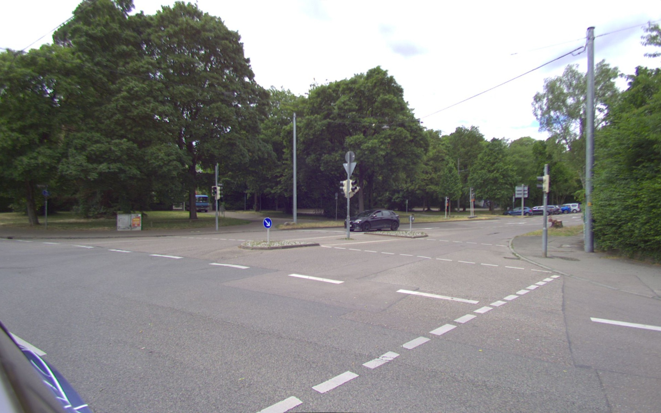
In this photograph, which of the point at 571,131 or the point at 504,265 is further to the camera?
the point at 571,131

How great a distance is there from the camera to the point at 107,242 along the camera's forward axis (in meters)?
16.3

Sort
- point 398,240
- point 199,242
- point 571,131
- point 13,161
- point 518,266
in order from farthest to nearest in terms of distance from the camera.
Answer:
point 571,131 > point 13,161 > point 398,240 > point 199,242 > point 518,266

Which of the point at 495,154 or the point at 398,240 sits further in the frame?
the point at 495,154

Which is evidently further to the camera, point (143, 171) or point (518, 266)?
point (143, 171)

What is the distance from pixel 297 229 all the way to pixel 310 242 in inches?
473

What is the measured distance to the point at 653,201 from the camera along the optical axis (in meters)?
10.4

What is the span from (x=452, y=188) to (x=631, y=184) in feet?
102

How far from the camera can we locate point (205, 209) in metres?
50.8

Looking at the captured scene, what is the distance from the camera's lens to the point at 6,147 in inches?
800

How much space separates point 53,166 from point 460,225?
30859 millimetres

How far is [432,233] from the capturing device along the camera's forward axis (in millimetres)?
22057

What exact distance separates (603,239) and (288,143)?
88.3 ft

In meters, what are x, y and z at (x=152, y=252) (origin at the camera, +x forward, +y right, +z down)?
(12.53, -6.31, 1.69)

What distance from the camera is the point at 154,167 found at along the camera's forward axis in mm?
22056

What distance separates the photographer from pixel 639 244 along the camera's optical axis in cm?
1178

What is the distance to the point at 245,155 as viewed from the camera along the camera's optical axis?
2592cm

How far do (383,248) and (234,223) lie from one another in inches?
744

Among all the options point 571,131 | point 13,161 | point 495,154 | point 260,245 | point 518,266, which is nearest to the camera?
point 518,266

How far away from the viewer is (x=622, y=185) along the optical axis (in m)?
11.9

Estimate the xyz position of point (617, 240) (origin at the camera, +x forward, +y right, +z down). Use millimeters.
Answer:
(12359, 10500, 1220)

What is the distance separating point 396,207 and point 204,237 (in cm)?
4466

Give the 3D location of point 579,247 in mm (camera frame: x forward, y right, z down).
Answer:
(15695, 11592, 1870)
